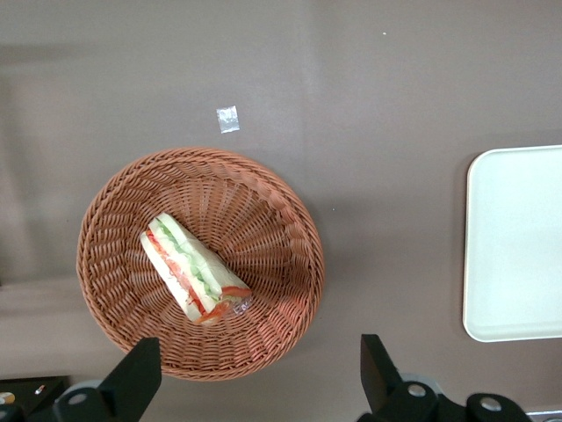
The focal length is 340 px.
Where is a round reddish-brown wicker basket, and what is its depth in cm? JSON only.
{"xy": [262, 211], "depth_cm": 43.5}
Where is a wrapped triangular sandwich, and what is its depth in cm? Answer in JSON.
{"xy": [194, 271], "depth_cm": 35.7}
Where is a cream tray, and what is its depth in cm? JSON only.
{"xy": [518, 246], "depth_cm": 45.6}
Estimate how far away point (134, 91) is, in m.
0.421
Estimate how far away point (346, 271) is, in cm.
46.5
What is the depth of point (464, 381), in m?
0.497
